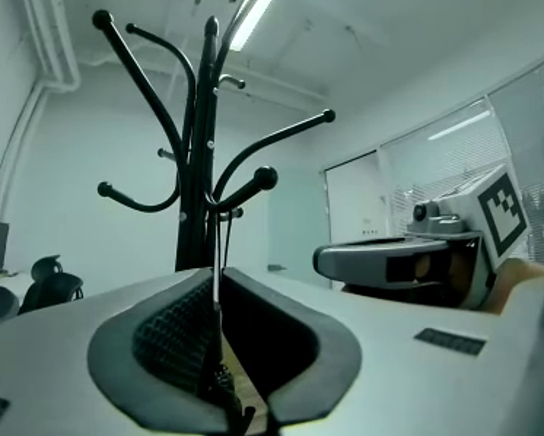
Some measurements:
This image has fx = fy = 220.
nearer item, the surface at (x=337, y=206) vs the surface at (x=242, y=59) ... The surface at (x=242, y=59).
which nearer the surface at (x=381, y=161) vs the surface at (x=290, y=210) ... The surface at (x=381, y=161).
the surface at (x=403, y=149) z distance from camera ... 2.46 m.
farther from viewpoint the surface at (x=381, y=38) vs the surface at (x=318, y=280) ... The surface at (x=318, y=280).
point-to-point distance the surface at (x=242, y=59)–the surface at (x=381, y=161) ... 2.29 m.
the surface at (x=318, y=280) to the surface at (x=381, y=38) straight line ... 3.50 m.
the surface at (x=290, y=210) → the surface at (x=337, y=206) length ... 0.70 m.
